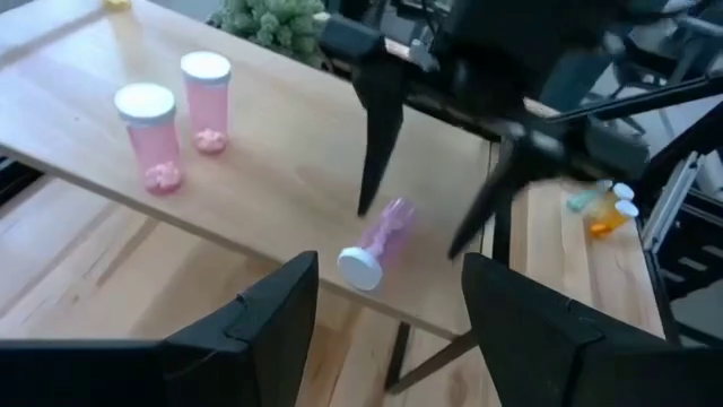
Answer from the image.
Q1. Moving straight at a fixed speed, which of the pink medicine bottle at column 363, row 261 or the small green potted plant at column 275, row 23 would take the camera fewer seconds to touch?
A1. the pink medicine bottle

Q2. If pixel size alone were used to judge real size, would that method underestimate or overestimate the small green potted plant at column 275, row 23 relative to the pink medicine bottle at column 363, row 261?
A2. underestimate

Q3. To drag a selection box from the center of the small green potted plant at column 275, row 23 to the center of the pink medicine bottle at column 363, row 261 in top-origin pixel coordinates, would the y displacement be positive or negative?
A3. positive

Q4. If the gripper shifted slightly right, as seen from its camera, would its distance to the small green potted plant at column 275, row 23 become smaller or larger?
A4. larger

